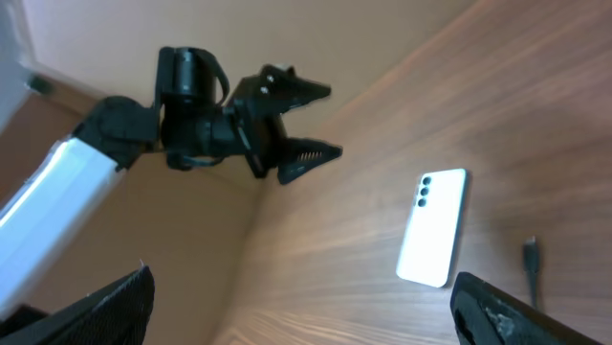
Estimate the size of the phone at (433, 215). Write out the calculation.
Real size ≈ 14.8 cm
Edges: (420, 283), (443, 171)
Size in the image = √((443 - 420)² + (283 - 171)²) = 114 px
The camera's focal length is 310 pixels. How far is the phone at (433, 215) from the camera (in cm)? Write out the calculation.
Depth = focal length × real size / size in the image = 310 × 14.8 / 114 = 40.2 cm
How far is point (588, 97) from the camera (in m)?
0.300
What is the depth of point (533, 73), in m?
0.364
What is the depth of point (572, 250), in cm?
26.0
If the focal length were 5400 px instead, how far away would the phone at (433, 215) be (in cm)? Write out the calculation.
Depth = focal length × real size / size in the image = 5400 × 14.8 / 114 = 701.1 cm
